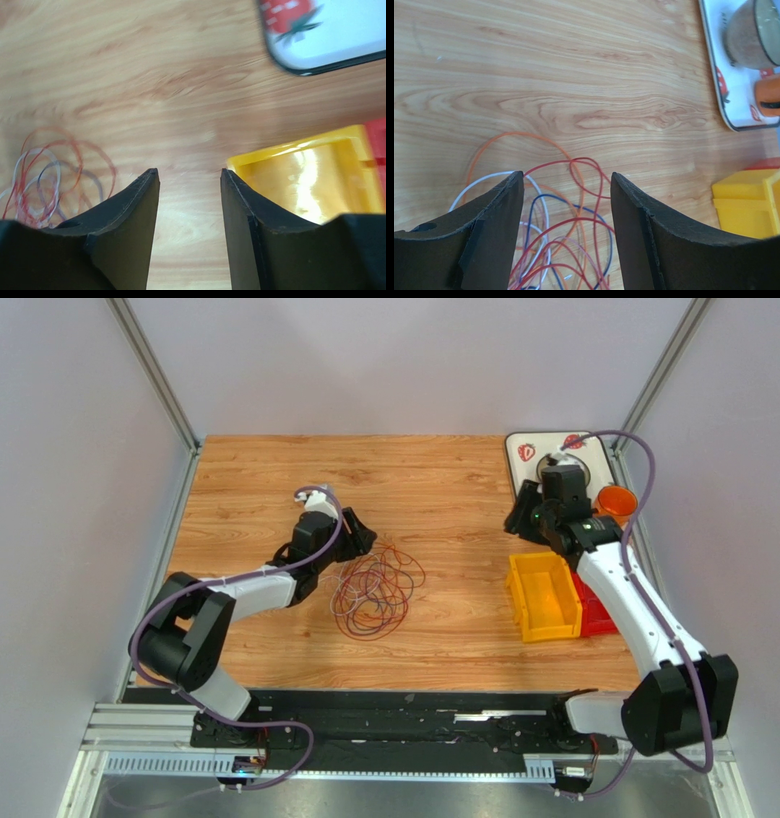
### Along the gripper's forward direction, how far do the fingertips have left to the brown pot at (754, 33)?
32.7 centimetres

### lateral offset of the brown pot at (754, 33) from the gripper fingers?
29.7 centimetres to the right

